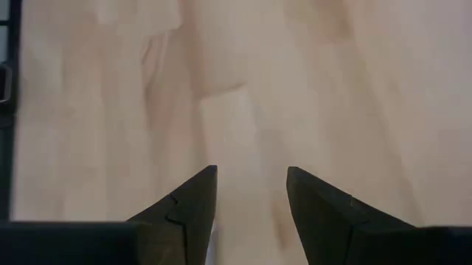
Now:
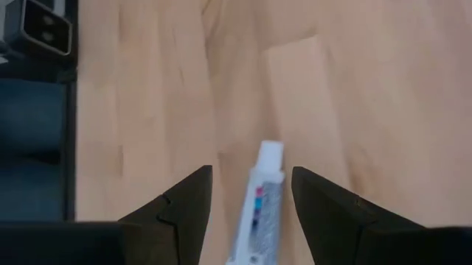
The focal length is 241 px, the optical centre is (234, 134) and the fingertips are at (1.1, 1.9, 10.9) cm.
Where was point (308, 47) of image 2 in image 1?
[238, 98]
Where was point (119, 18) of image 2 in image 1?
[63, 64]
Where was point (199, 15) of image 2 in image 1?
[139, 66]
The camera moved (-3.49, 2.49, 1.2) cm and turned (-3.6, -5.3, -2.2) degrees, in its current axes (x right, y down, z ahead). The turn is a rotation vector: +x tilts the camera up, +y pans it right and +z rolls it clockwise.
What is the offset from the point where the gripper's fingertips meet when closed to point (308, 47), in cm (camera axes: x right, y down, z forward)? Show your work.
Same point in image 1: (238, 98)
Lens distortion: small
Corrected for the turn = (238, 98) rotated by (3.6, 5.3, 2.2) degrees = (262, 83)
Shift in x = 262 - 308 = -46 px
Pixels from centre = 262 - 234 = 28 px
Depth = (focal length · move right - pixels from centre · move ahead) / shift = (241 · (-3.49) - 28 · 1.2) / (-46) = (-841.09 - 33.6) / (-46) = -874.69 / (-46) = 19.0 cm
Right of the camera = (x - centre x) · depth / focal length = (308 - 234) · 19.0 / 241 = 5.8 cm
Down from the camera = (y - centre y) · depth / focal length = (47 - 134) · 19.0 / 241 = -6.9 cm
Offset = (right, down, depth) - fingertips = (5.8, -6.9, 19.0) - (1.1, 1.9, 10.9) = (4.7, -8.8, 8.1) cm
Would closing now pinch that exact spot? no
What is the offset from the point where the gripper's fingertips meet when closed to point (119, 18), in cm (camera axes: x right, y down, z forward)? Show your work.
Same point in image 1: (63, 64)
Lens distortion: small
Corrected for the turn = (63, 64) rotated by (3.6, 5.3, 2.2) degrees = (94, 46)
Shift in y = 46 - 18 = 28 px
Pixels from centre = 46 - 134 = -88 px
Depth = (focal length · move down - pixels from centre · move ahead) / shift = (241 · 2.49 - (-88) · 1.2) / 28 = (600.09 - (-105.6)) / 28 = 705.69 / 28 = 25.2 cm
Right of the camera ≈ -12.1 cm
Down from the camera ≈ -12.3 cm
Offset = (right, down, depth) - fingertips = (-12.1, -12.3, 25.2) - (1.1, 1.9, 10.9) = (-13.2, -14.2, 14.3) cm
Would closing now pinch that exact spot? no
